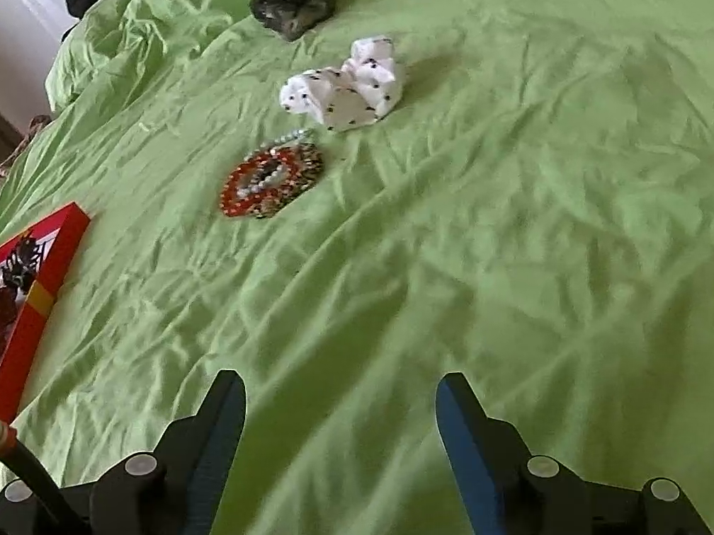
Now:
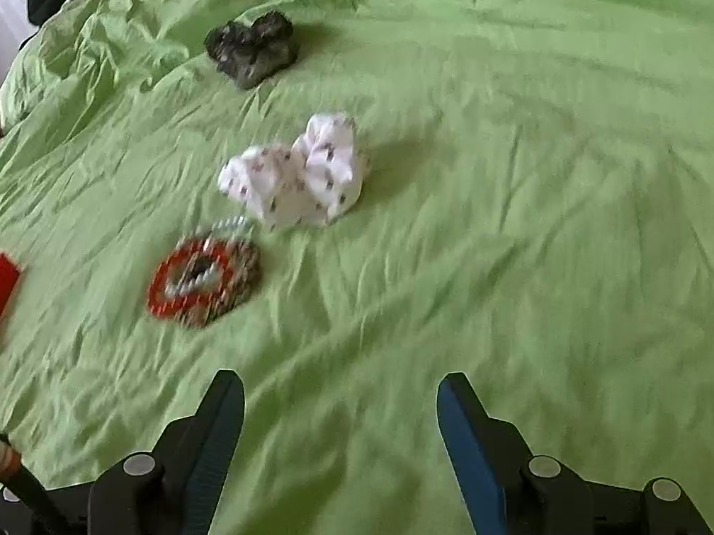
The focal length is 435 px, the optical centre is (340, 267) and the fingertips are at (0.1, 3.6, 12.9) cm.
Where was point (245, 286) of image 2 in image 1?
[310, 174]
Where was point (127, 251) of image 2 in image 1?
[198, 174]
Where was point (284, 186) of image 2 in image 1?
[338, 91]
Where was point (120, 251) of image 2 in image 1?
[191, 176]
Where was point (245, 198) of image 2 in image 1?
[306, 103]
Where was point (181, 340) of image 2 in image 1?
[255, 228]
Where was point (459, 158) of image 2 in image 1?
[482, 62]
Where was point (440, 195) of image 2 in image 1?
[468, 88]
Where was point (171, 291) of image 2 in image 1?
[243, 192]
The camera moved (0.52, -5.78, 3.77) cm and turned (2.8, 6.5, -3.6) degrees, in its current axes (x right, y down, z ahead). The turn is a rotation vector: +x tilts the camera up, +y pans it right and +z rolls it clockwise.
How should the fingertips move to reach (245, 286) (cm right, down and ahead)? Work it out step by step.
In image 1: (310, 174)
Lens distortion: small
Without the rotation = (310, 174) rotated by (-2.8, -6.5, 3.6) degrees = (266, 192)
Parallax in y = 192 − 286 = -94 px
Pixels from centre = 192 − 267 = -75 px
Depth = (focal length × move down − pixels from centre × move ahead) ÷ parallax = (435 × (-5.78) − (-75) × 3.77) ÷ (-94) = (-2514.3 − (-282.75)) ÷ (-94) = -2231.55 ÷ (-94) = 23.7 cm
Right of the camera = (x − centre x) × depth ÷ focal length = (245 − 340) × 23.7 ÷ 435 = -5.2 cm
Down from the camera = (y − centre y) × depth ÷ focal length = (286 − 267) × 23.7 ÷ 435 = 1.0 cm
From the fingertips = (right, down, depth) − fingertips = (-5.2, 1.0, 23.7) − (0.1, 3.6, 12.9) = (-5.3, -2.6, 10.8) cm
Between the fingers? no
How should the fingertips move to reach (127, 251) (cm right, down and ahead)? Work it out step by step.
In image 1: (198, 174)
Lens distortion: too large to triangulate
Depth ≈ 29.3 cm
Right of the camera ≈ -15.7 cm
Down from the camera ≈ -1.2 cm
From the fingertips = (right, down, depth) − fingertips = (-15.7, -1.2, 29.3) − (0.1, 3.6, 12.9) = (-15.8, -4.8, 16.4) cm
Between the fingers? no
